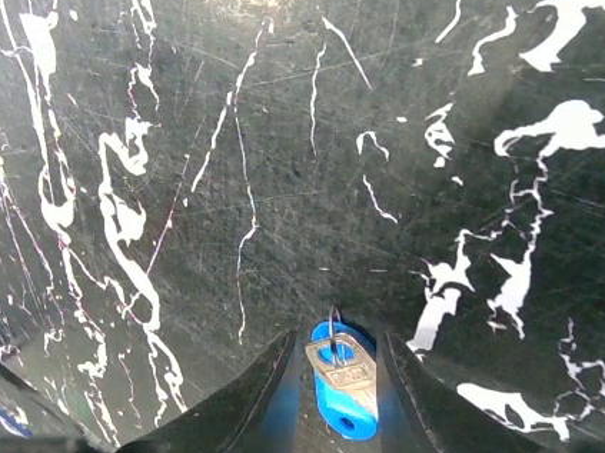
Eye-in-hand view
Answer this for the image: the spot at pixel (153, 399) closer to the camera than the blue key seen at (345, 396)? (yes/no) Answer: no
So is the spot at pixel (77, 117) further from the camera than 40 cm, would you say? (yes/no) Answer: no
